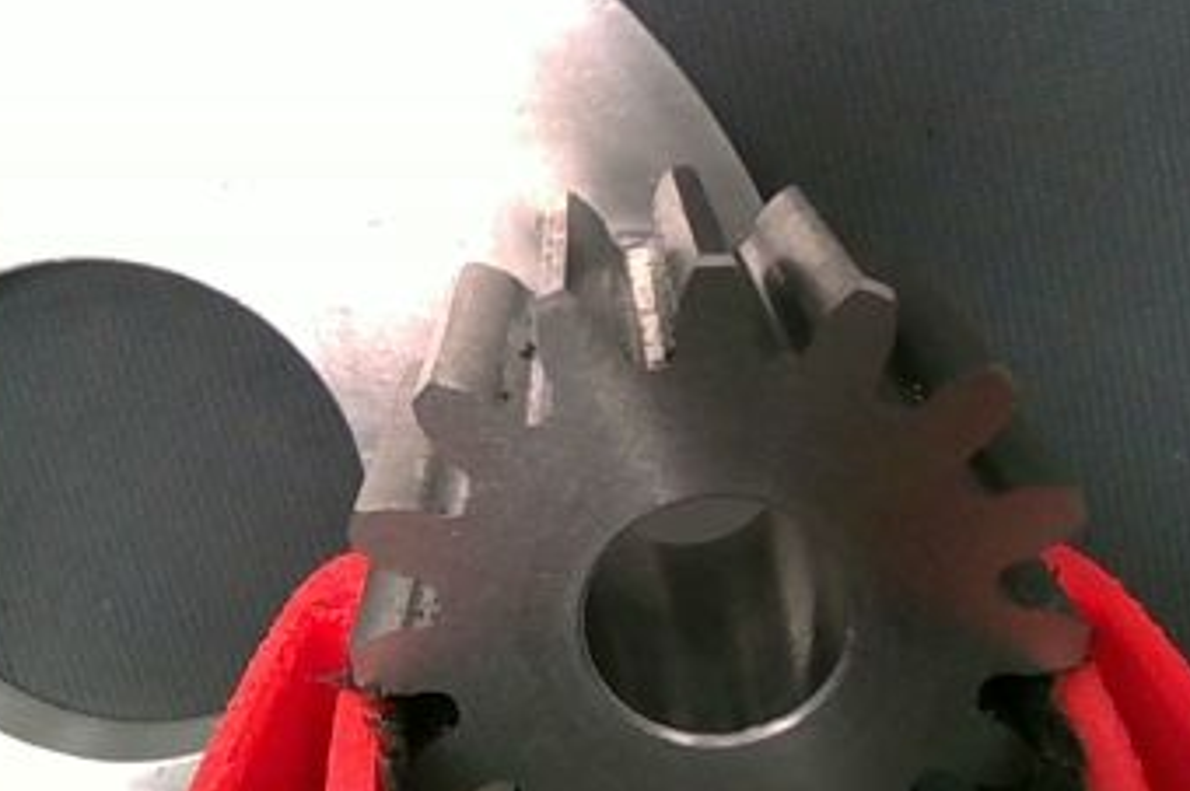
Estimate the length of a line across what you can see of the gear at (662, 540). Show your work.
Physical size ≈ 3.7 cm
Opposite edges: (439, 344), (925, 772)
Size in pixels = √((925 − 439)² + (772 − 344)²) = 648 px
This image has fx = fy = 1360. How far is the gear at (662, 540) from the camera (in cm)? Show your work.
Depth = focal length × physical size ÷ size in pixels = 1360 × 3.7 ÷ 648 = 7.8 cm
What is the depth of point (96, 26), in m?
0.12
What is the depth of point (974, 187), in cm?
12.9
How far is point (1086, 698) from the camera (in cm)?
7.5
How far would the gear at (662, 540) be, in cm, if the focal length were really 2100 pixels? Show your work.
Depth = focal length × physical size ÷ size in pixels = 2100 × 3.7 ÷ 648 = 12.0 cm
